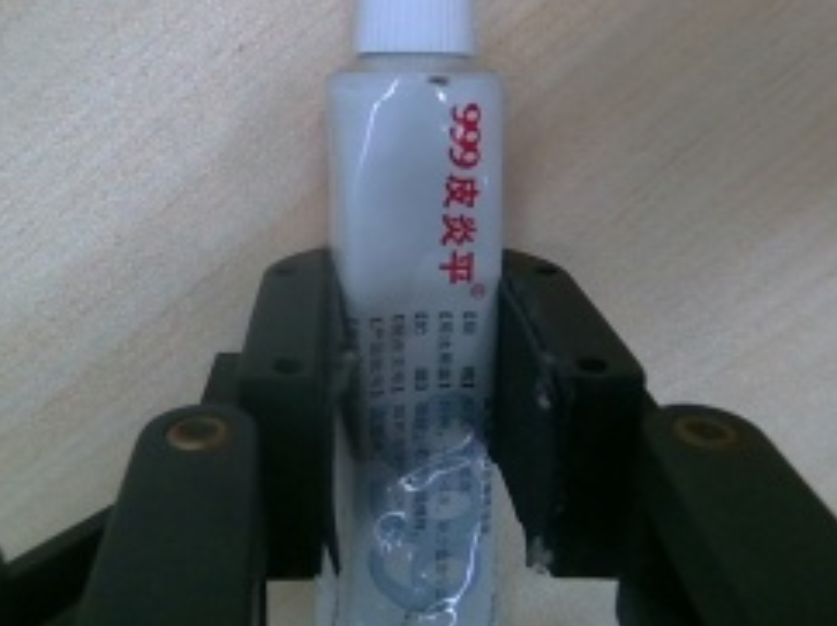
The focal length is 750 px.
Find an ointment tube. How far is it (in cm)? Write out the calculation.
Position in the image: (413, 216)
Endpoints: (343, 295), (495, 296)
Size in pixels = sqrt((495 - 343)^2 + (296 - 295)^2) = 152 px
True size ≈ 1.8 cm
Distance = focal length * true size / size in pixels = 750 * 1.8 / 152 = 8.9 cm
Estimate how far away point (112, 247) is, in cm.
10.8
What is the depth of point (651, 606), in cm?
7.1
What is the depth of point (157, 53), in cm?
10.4
